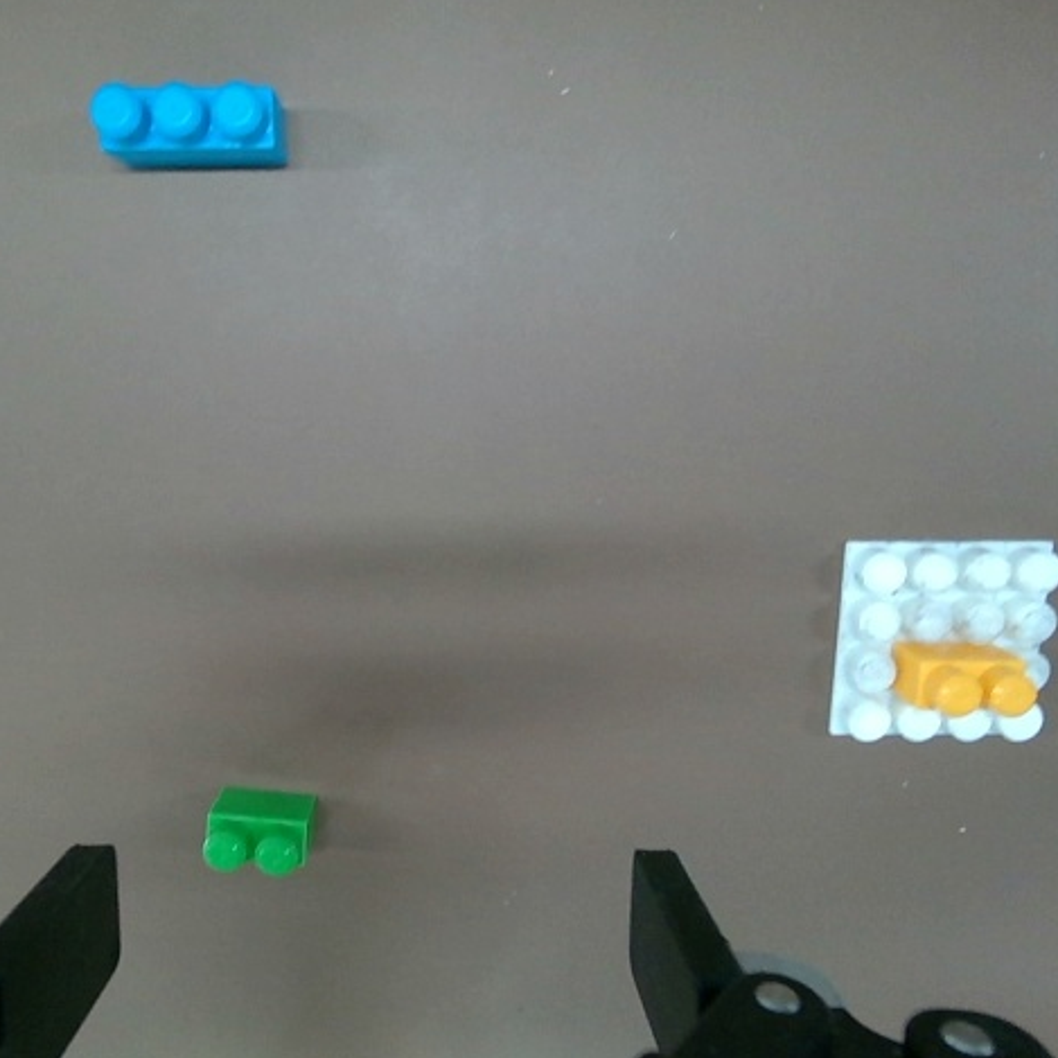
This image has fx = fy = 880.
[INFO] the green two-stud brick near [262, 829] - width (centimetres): 6.7
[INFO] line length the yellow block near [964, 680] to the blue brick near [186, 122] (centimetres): 53.4
